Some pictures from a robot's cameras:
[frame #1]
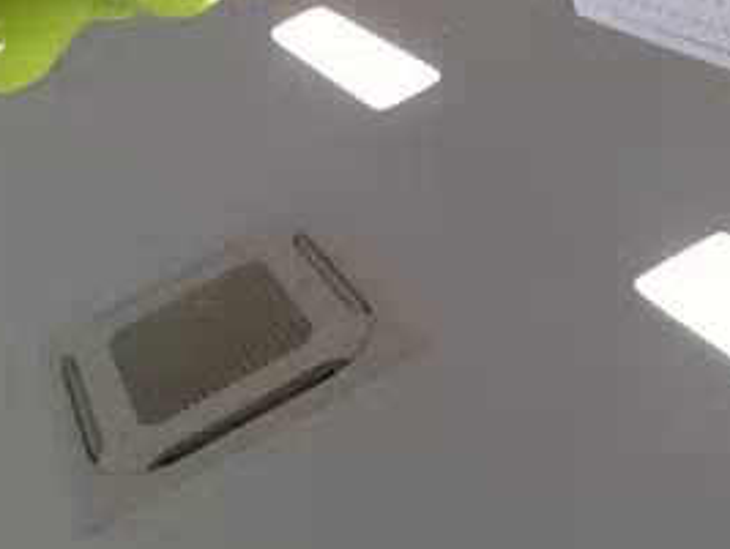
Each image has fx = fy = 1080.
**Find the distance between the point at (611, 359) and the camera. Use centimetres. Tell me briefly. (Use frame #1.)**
Somewhere near 245 cm.

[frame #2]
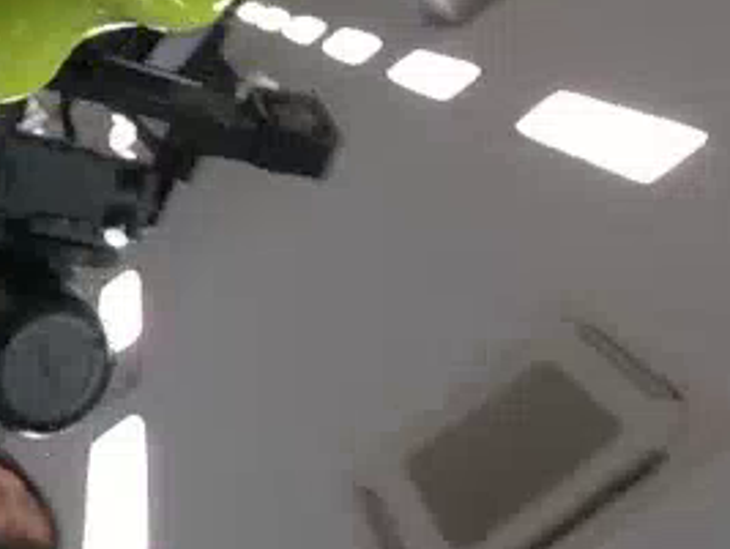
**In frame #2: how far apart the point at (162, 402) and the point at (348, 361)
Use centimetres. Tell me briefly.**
Roughly 98 cm in a straight line.

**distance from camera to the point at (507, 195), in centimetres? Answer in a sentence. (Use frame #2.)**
It's roughly 410 cm from the lens.

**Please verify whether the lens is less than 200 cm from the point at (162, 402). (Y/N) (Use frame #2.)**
N

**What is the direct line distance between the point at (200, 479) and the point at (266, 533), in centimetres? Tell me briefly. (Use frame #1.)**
~25 cm

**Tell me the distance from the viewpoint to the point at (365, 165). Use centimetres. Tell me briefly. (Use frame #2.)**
510 cm or so.

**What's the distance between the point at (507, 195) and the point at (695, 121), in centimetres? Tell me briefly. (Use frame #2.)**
72 cm or so.

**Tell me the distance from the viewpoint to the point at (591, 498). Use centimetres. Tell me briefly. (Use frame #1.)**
Around 220 cm.

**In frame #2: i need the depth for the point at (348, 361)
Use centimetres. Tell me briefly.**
Depth: 384 cm.

